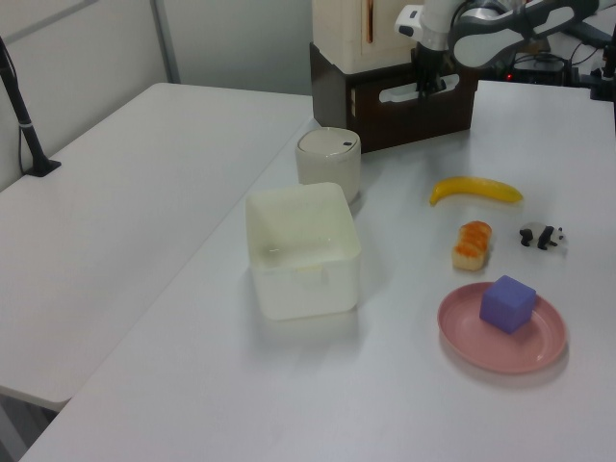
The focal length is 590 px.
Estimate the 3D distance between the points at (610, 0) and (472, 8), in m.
0.227
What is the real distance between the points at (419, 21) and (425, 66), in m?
0.121
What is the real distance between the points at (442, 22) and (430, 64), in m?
0.119
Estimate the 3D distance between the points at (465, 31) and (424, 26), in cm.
14.5
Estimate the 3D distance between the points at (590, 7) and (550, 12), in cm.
5.9
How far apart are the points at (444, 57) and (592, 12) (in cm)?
33.8
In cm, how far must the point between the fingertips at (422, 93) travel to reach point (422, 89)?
3.2
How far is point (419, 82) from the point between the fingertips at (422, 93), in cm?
3.8
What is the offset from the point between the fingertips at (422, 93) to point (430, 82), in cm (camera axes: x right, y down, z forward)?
1.0, -1.5, -4.8
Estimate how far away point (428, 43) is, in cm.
118.4
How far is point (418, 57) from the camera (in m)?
1.244
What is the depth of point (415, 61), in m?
1.323
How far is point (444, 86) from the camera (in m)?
1.266
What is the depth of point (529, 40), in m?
0.998
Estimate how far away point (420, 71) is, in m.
1.309
